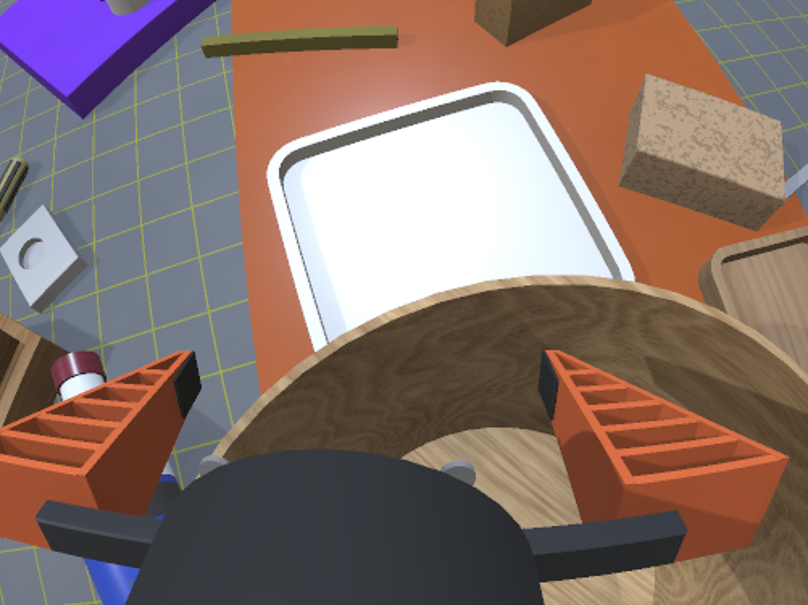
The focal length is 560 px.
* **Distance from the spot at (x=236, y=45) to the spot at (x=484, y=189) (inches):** 8.7
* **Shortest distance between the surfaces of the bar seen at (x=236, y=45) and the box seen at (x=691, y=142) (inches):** 6.9
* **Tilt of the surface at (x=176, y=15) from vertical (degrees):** 0
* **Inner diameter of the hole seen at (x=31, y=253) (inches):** 0.9
